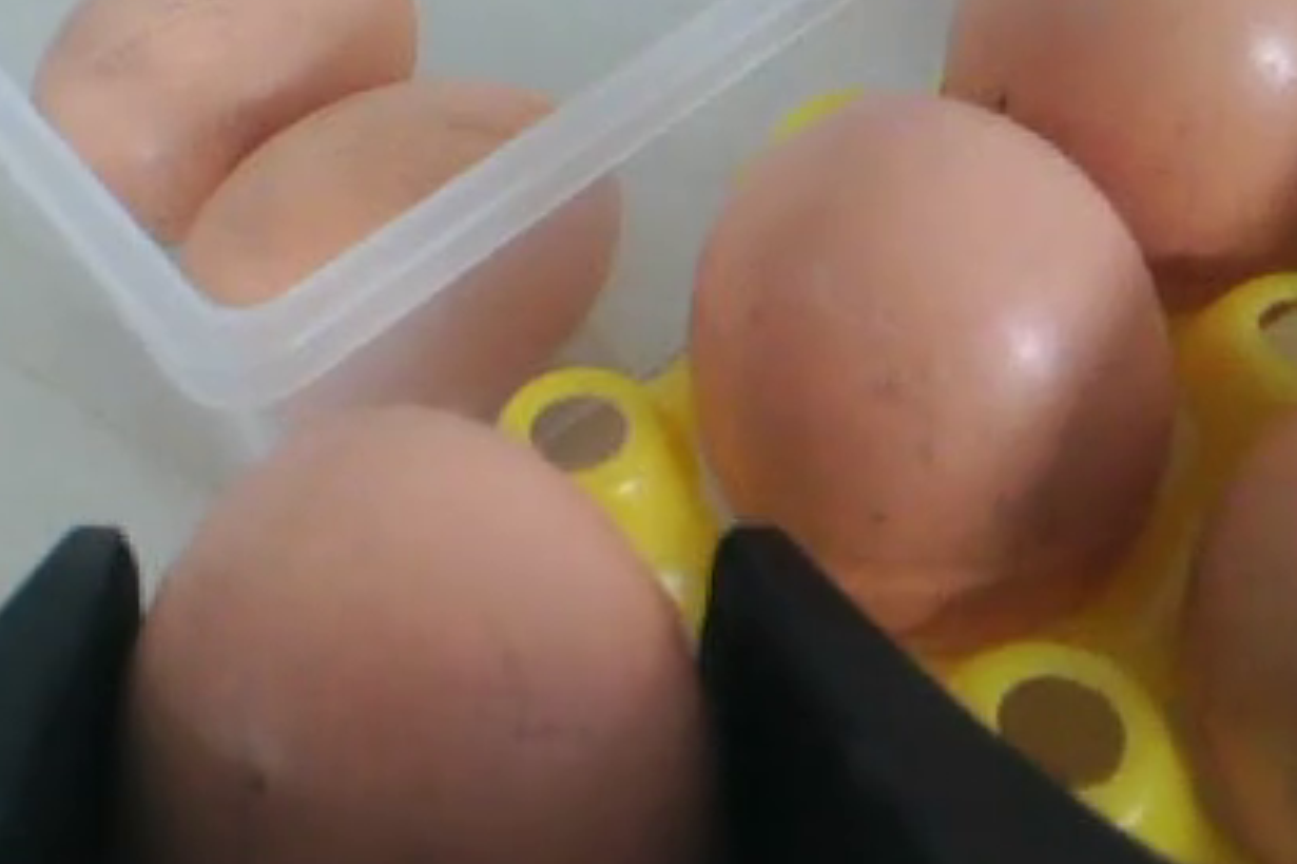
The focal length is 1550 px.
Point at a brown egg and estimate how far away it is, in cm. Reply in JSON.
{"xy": [415, 811], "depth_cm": 8.9}
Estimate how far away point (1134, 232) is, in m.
0.169
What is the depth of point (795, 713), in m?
0.098
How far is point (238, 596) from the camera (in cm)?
9.8
